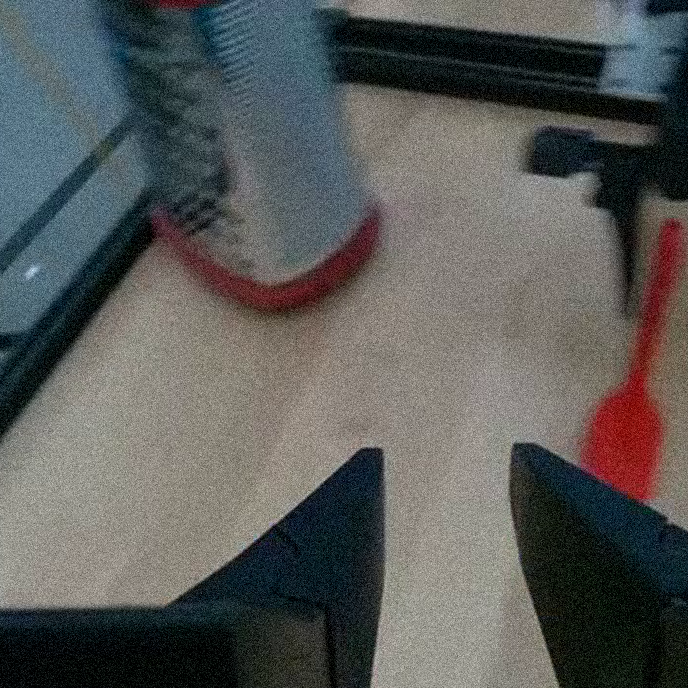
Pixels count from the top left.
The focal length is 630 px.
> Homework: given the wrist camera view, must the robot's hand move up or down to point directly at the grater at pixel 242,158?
up
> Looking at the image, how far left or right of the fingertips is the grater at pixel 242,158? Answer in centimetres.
8.3 cm to the left
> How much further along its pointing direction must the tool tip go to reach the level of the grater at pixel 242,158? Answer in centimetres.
24.3 cm
